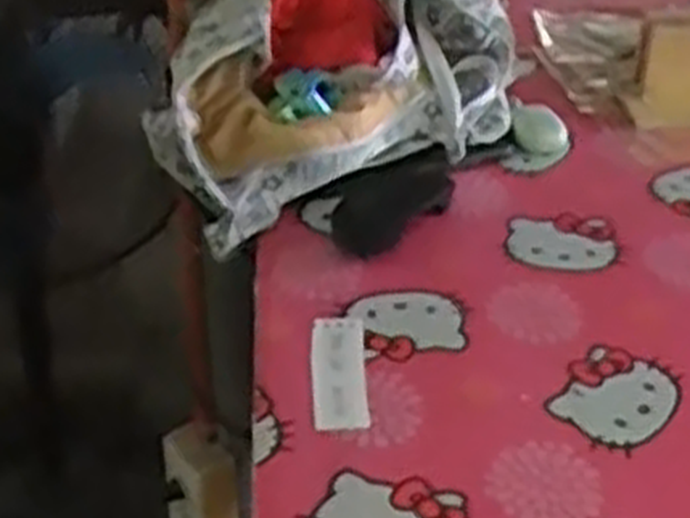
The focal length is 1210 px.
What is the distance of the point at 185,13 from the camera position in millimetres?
1012

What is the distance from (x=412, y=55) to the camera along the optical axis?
924mm

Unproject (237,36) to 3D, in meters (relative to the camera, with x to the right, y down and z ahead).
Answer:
(-0.080, -0.167, 0.907)

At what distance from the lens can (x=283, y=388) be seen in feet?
2.330

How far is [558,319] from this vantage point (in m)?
0.775

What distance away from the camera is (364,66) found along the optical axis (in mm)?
949

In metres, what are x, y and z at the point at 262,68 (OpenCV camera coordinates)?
(-0.063, -0.146, 0.926)

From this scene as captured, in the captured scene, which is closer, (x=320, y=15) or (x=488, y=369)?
(x=488, y=369)

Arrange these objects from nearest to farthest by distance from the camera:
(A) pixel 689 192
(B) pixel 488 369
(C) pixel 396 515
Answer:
(C) pixel 396 515
(B) pixel 488 369
(A) pixel 689 192

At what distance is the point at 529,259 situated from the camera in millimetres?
835

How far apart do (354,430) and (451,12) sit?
39.2 cm

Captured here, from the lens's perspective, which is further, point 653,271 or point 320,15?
point 320,15

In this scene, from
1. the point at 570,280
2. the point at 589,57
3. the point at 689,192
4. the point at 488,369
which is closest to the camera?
the point at 488,369

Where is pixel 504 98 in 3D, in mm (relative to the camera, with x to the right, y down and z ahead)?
(129, -129, 974)

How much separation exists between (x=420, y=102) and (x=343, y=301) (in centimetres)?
20.7

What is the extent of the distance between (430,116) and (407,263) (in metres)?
0.167

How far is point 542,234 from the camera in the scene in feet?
2.825

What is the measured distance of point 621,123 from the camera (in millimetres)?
1028

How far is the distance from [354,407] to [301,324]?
95 millimetres

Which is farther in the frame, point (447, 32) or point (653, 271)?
point (447, 32)

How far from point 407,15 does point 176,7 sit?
0.682ft

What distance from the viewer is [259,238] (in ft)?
2.858

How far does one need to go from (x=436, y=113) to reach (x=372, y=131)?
0.208ft
